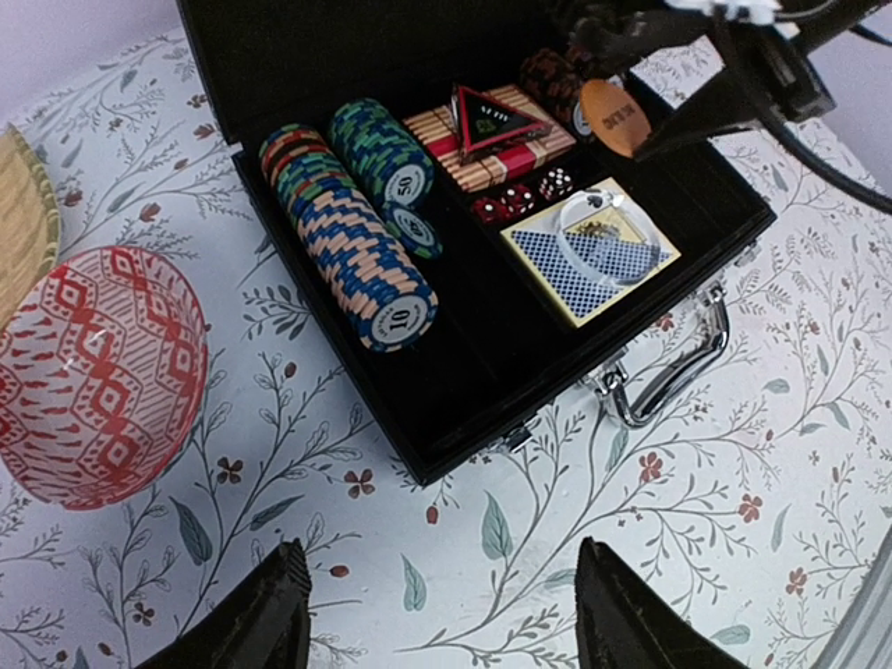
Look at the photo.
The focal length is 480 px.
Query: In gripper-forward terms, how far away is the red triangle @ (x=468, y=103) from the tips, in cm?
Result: Close to 23.8 cm.
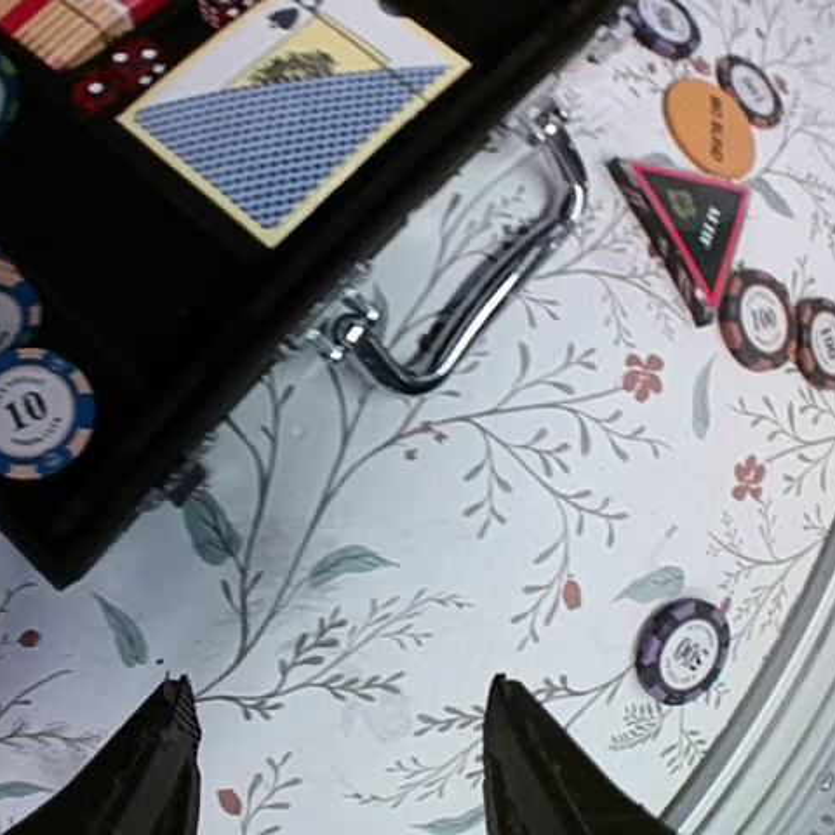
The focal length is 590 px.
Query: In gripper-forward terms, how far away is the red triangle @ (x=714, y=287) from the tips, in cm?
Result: Close to 11.9 cm.
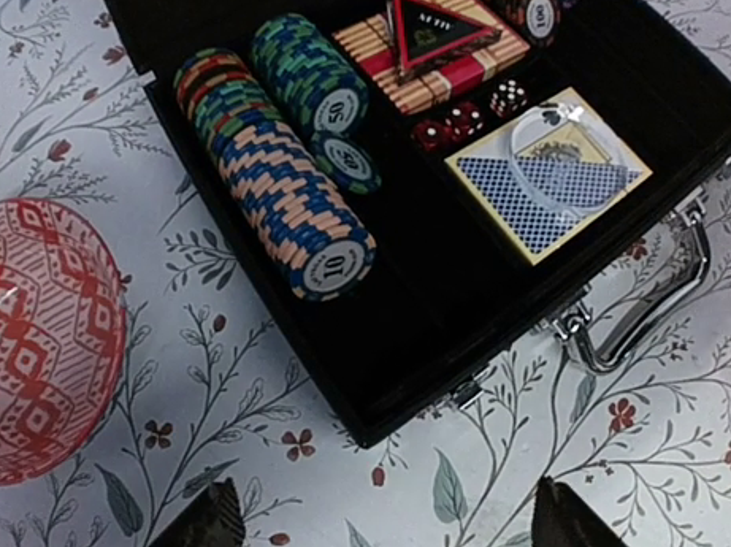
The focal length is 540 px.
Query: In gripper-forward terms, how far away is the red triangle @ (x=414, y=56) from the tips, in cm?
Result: Close to 21.4 cm.
